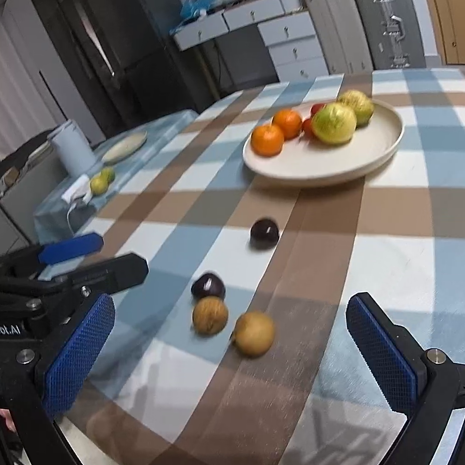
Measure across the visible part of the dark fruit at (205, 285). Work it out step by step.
Physical span ~ 2.5 cm
Edge pixels: (192, 285), (224, 285)
Span in pixels = 224 - 192 = 32 px
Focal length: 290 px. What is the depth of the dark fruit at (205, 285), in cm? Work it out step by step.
Distance from the camera = focal length * physical span / span in pixels = 290 * 2.5 / 32 = 22.7 cm
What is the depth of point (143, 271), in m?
0.156
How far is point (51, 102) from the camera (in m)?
2.785
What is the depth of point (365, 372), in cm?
13.6
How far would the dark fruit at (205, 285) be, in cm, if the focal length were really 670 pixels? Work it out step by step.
Distance from the camera = focal length * physical span / span in pixels = 670 * 2.5 / 32 = 52.3 cm
